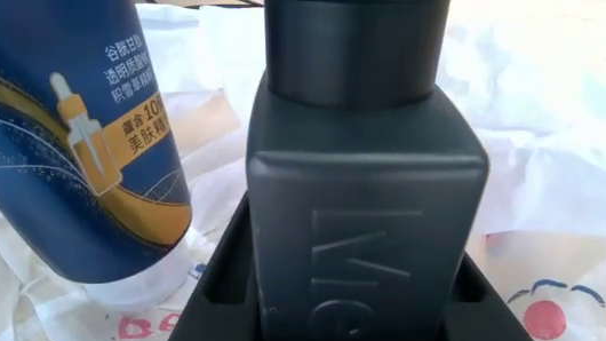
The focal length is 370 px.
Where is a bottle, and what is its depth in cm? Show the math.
Location: (368, 166)
Edge pixels: (248, 183), (485, 183)
Size in pixels = 485 - 248 = 237 px
Real size ~ 3.4 cm
Distance = focal length * real size / size in pixels = 370 * 3.4 / 237 = 5.3 cm
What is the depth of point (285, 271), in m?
0.06
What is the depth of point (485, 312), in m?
0.08
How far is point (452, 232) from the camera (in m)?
0.06
